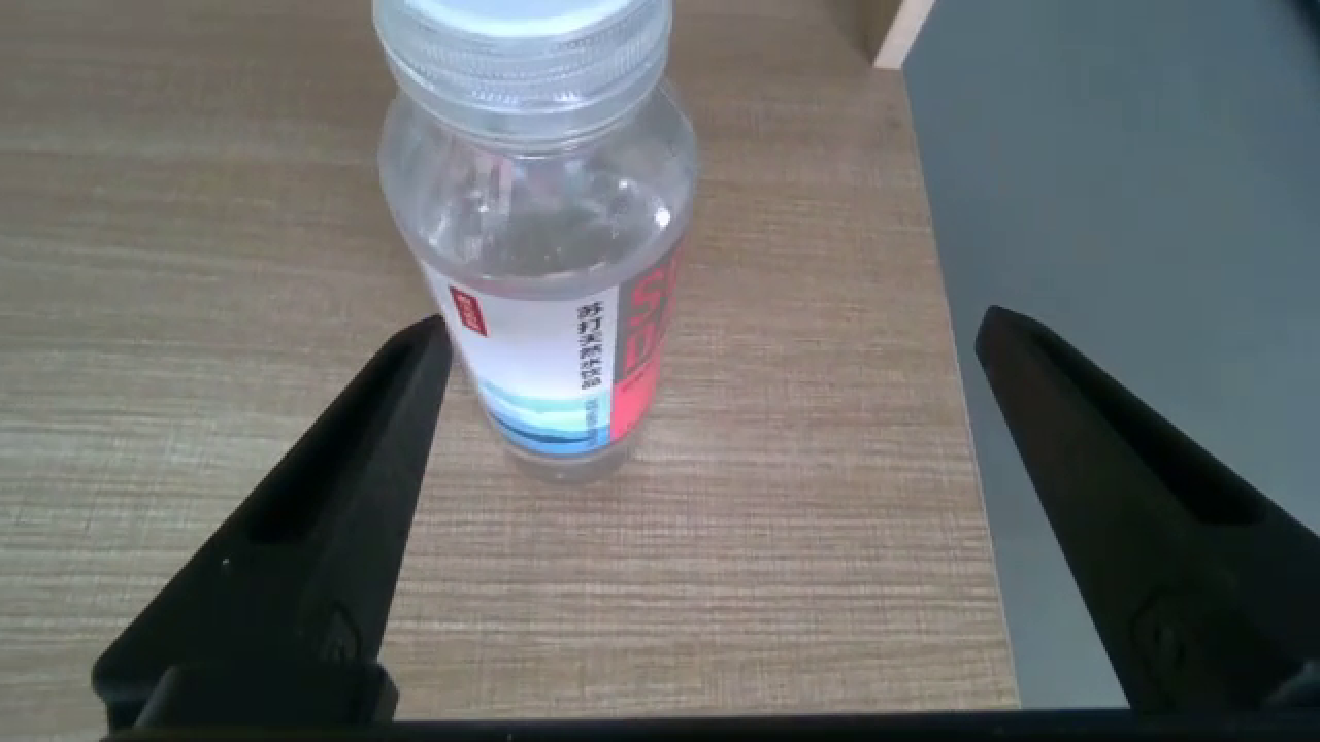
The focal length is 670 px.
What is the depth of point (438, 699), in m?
0.215
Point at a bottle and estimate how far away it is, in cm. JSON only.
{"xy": [539, 143], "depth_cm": 9.5}
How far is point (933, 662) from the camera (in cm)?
23.6
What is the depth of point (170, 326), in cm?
25.6
